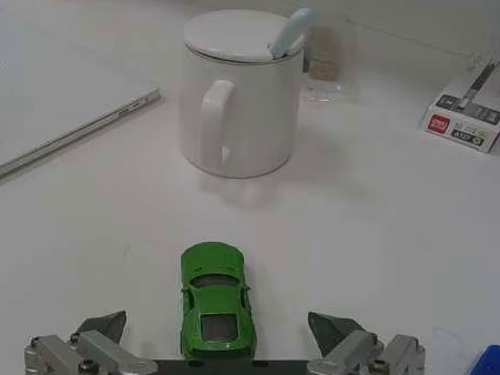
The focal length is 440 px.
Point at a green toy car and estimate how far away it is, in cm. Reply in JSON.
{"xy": [216, 297], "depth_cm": 22.3}
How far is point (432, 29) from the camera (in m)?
0.495
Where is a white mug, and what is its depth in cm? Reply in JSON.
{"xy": [238, 92], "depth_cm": 27.9}
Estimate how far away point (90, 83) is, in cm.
40.7
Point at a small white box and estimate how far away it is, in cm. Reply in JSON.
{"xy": [480, 91], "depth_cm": 38.5}
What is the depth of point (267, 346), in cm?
23.1
